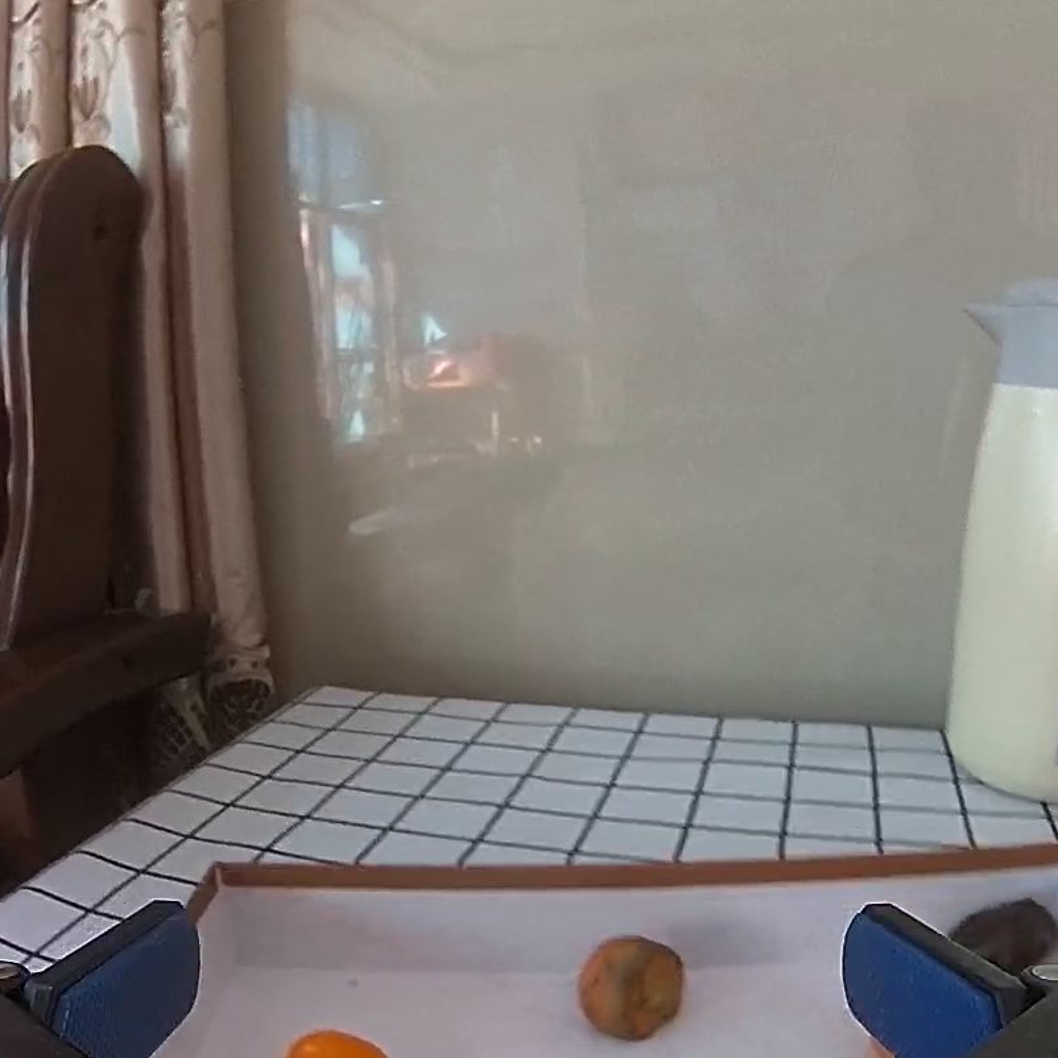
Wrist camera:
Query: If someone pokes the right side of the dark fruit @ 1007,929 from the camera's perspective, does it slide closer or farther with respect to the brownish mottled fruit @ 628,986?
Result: Closer.
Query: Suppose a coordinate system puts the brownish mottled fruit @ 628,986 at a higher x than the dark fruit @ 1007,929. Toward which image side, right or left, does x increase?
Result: Left.
